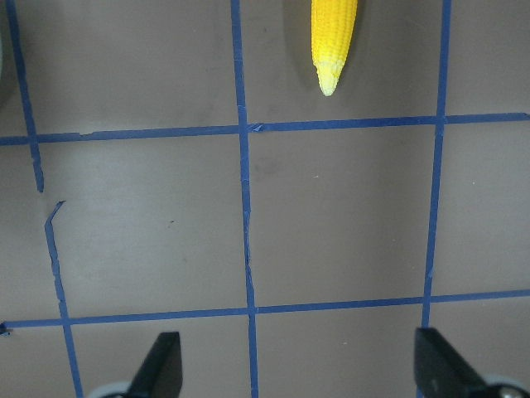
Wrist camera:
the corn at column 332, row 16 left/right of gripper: right
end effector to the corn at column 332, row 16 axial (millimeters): 254
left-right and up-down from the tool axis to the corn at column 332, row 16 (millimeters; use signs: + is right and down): (53, -220)
